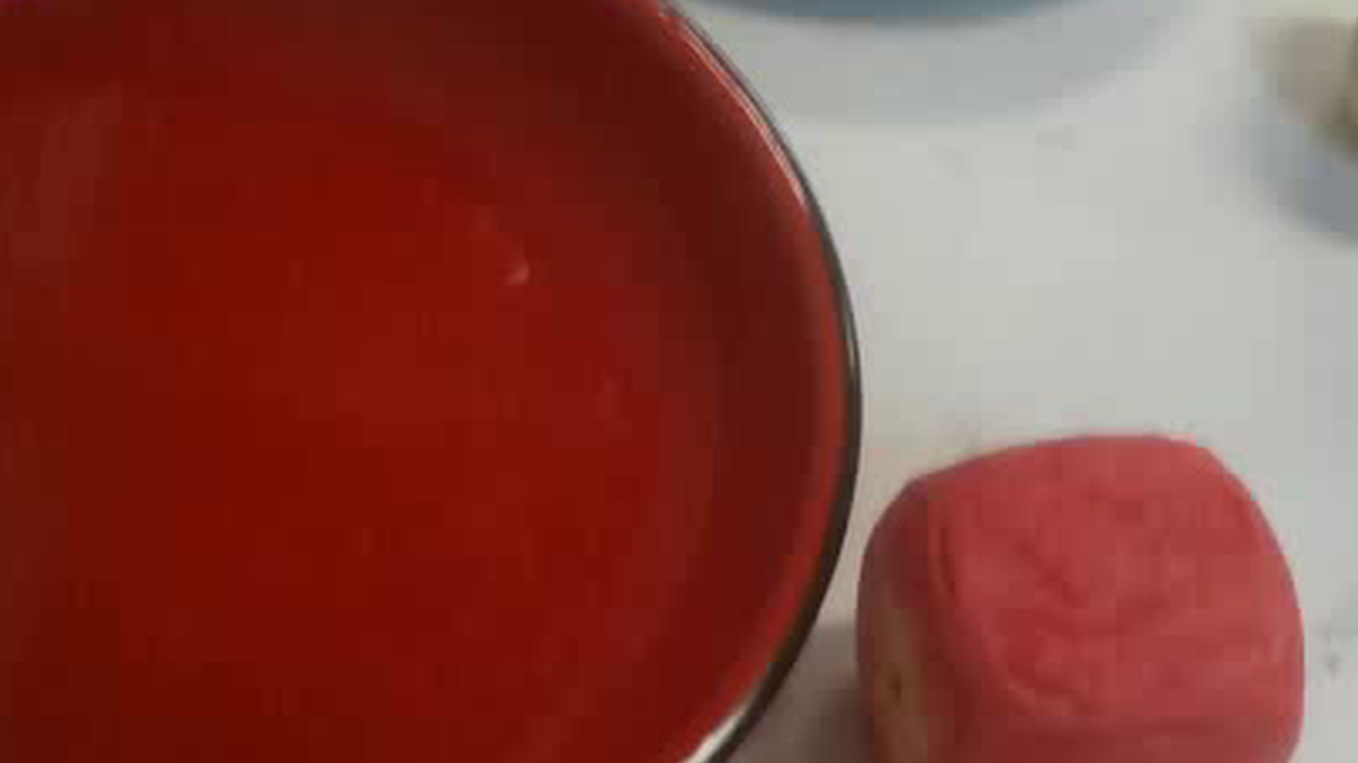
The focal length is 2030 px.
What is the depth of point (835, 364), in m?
0.35
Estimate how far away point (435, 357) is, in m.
0.37
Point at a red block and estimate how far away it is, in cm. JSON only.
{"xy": [1087, 647], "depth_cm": 30.1}
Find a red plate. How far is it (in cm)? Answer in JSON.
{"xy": [236, 368], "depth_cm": 35.4}
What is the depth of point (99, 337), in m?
0.35
